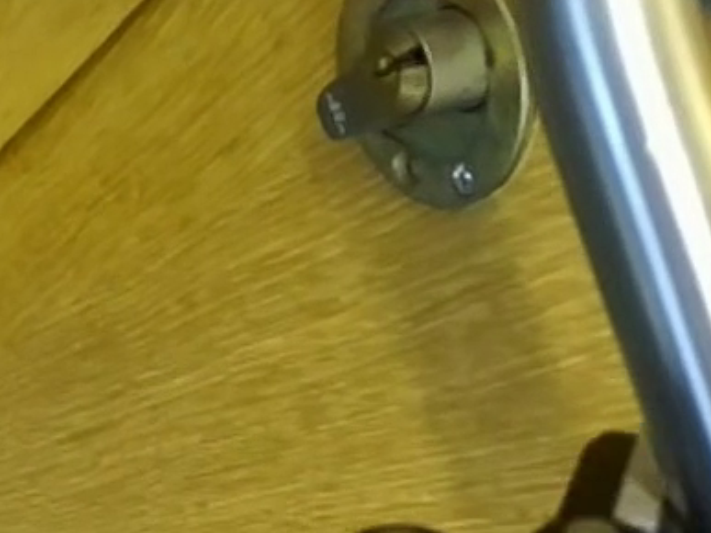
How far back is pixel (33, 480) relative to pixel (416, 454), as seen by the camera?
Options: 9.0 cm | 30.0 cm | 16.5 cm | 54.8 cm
16.5 cm
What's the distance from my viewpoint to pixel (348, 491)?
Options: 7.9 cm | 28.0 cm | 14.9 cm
28.0 cm
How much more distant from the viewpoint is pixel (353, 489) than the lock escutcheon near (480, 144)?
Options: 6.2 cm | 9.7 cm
6.2 cm
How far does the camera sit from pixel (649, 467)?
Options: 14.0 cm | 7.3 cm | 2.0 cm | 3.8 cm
14.0 cm
